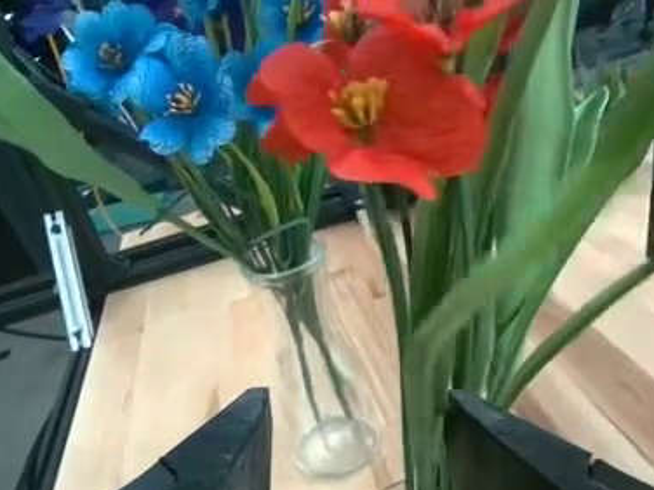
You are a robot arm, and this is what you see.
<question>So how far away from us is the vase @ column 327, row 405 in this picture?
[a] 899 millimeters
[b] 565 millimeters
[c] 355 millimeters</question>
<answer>c</answer>
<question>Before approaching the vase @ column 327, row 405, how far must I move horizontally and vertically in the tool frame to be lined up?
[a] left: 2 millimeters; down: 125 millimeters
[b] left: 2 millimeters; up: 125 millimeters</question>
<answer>a</answer>
